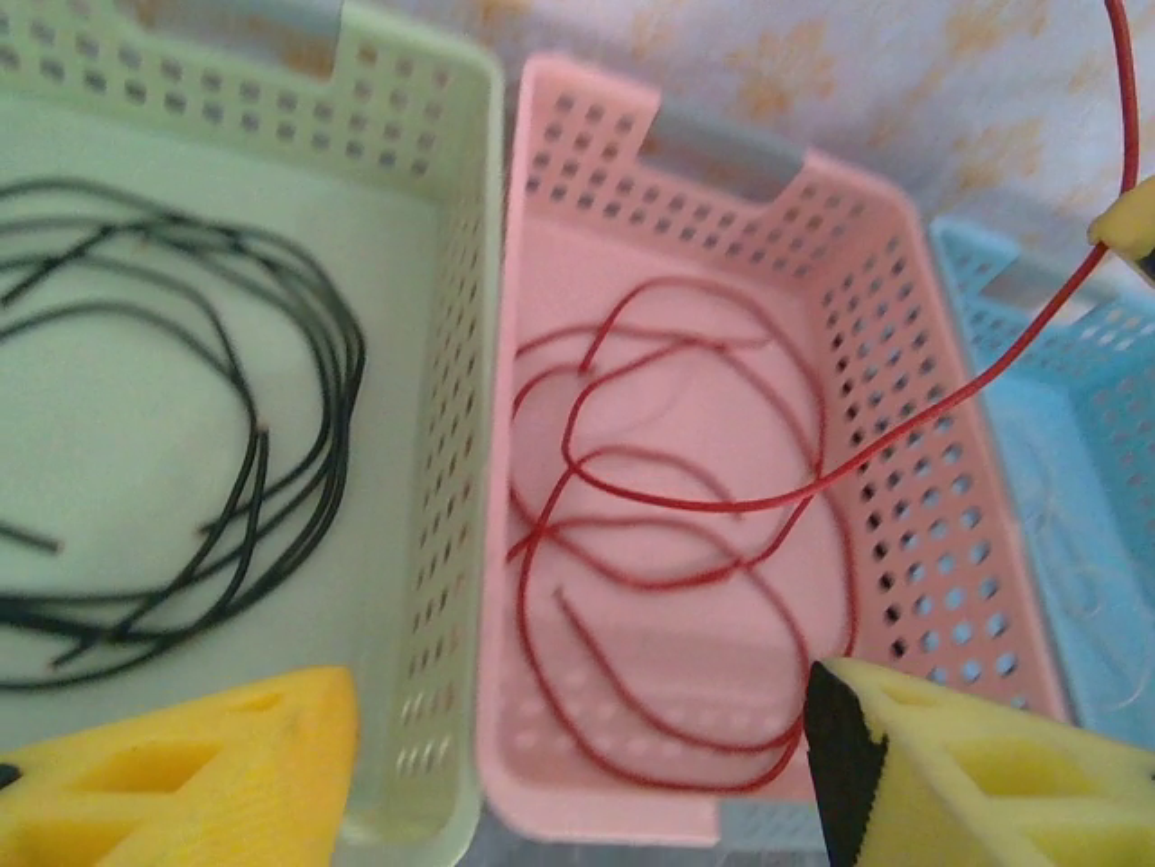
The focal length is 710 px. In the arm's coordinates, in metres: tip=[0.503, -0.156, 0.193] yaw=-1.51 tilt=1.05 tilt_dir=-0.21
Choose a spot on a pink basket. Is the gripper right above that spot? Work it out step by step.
Pink basket: pixel (832, 257)
Going straight down, the gripper lands at: (370, 790)
Offset right in the image ≈ 0.207 m
Offset up in the image ≈ 0.267 m
Image right, in the arm's axes = (cos(yaw), sin(yaw)) = (cos(-1.51), sin(-1.51)) = (0.061, -0.998)
Image up, in the arm's axes = (-sin(yaw), cos(yaw)) = (0.998, 0.061)
Move = offset right · image right + offset up · image up = 0.207 · (0.061, -0.998) + 0.267 · (0.998, 0.061) = (0.279, -0.190) m
New position = tip + move = (0.503, -0.156) + (0.279, -0.190) = (0.782, -0.346) m
Length of the move = √(0.279² + (-0.190)²) = 0.338 m
Lined up (within 0.02 m)? 0.338 ≥ 0.02, so no
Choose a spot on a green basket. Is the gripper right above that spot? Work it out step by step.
Green basket: pixel (351, 139)
Going straight down, the gripper lands at: (370, 790)
Offset right in the image ≈ -0.050 m
Offset up in the image ≈ 0.256 m
Image right, in the arm's axes = (cos(yaw), sin(yaw)) = (cos(-1.51), sin(-1.51)) = (0.061, -0.998)
Image up, in the arm's axes = (-sin(yaw), cos(yaw)) = (0.998, 0.061)
Move = offset right · image right + offset up · image up = -0.050 · (0.061, -0.998) + 0.256 · (0.998, 0.061) = (0.252, 0.066) m
New position = tip + move = (0.503, -0.156) + (0.252, 0.066) = (0.755, -0.090) m
Length of the move = √(0.252² + 0.066²) = 0.260 m
Lined up (within 0.02 m)? 0.260 ≥ 0.02, so no
